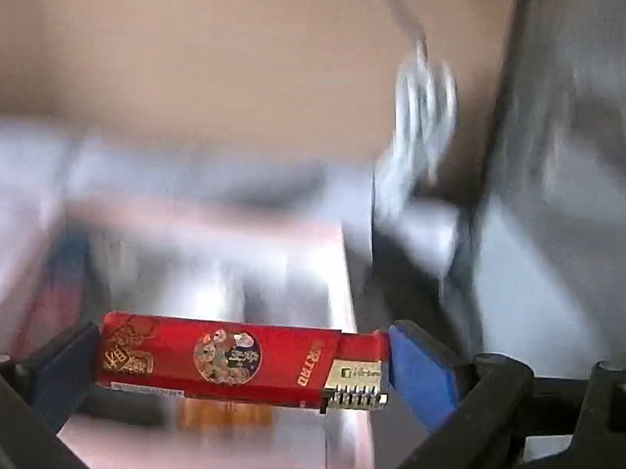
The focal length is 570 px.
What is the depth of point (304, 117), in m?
0.427
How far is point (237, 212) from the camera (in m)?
0.395
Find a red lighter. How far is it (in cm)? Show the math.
Location: (202, 359)
Opposite edges: (99, 353), (386, 374)
Size in the image = sqrt((386 - 99)^2 + (374 - 353)^2) = 288 px
Actual size: about 6.8 cm
Distance = focal length * actual size / size in the image = 570 * 6.8 / 288 = 13.5 cm
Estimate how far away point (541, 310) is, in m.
0.277
